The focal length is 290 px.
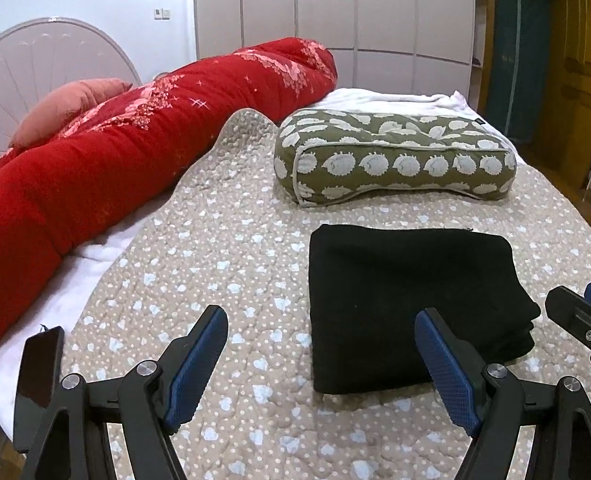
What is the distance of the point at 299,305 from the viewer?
0.29 metres

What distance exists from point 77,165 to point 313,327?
393mm

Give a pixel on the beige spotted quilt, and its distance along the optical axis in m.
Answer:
(229,270), 0.341 m

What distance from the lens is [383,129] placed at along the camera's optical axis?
1.548 ft

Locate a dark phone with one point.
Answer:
(37,368)

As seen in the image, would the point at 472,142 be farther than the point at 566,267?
Yes

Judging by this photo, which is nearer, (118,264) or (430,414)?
(430,414)

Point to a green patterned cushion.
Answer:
(394, 158)

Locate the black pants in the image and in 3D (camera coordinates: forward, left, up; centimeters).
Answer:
(410, 303), at (22.3, -9.5, -5.3)

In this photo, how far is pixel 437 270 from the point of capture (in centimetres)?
24.4

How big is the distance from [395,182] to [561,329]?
317mm

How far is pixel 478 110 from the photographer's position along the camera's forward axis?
7.207 feet

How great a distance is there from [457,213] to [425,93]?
6.118ft

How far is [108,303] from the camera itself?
294 mm

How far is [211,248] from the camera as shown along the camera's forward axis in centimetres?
37.7

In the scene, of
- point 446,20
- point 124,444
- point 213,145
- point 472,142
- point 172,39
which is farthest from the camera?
point 172,39

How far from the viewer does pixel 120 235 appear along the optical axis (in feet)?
1.38

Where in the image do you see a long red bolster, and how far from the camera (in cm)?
(112,158), 37.4 cm

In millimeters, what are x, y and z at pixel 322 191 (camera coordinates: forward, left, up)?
(419, -38, 71)

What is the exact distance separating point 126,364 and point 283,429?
0.555ft

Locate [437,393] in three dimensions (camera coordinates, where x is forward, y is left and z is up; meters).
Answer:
(0.198, -0.117, -0.131)

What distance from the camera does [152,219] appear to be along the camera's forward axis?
424 mm
